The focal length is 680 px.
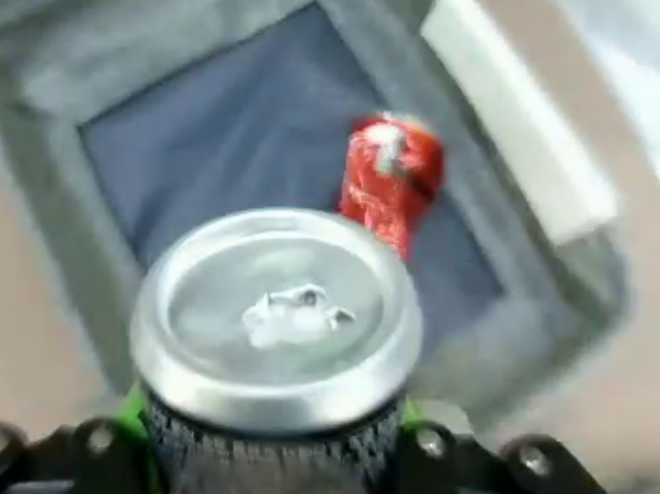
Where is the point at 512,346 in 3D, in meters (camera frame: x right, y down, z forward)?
(0.097, 0.053, 0.351)

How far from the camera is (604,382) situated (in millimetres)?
353

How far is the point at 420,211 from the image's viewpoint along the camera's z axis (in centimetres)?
36.8

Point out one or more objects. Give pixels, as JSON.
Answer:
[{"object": "basket", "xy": [170, 17]}]

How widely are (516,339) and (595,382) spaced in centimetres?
5.3

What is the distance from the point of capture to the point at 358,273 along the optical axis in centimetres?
11.7

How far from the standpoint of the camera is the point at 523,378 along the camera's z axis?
343 millimetres

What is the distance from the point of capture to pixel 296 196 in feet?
1.230

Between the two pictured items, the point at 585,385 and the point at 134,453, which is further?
the point at 585,385

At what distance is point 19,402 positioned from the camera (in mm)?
322

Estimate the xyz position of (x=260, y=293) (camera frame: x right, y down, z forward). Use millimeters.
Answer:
(-12, 8, 114)

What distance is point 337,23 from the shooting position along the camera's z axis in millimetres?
417

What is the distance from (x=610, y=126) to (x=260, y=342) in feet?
1.230

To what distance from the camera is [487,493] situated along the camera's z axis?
0.104 m

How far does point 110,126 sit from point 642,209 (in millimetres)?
328

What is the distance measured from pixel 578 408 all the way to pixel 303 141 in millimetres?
213

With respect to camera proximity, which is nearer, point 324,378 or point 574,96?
point 324,378

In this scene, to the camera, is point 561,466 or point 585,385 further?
point 585,385
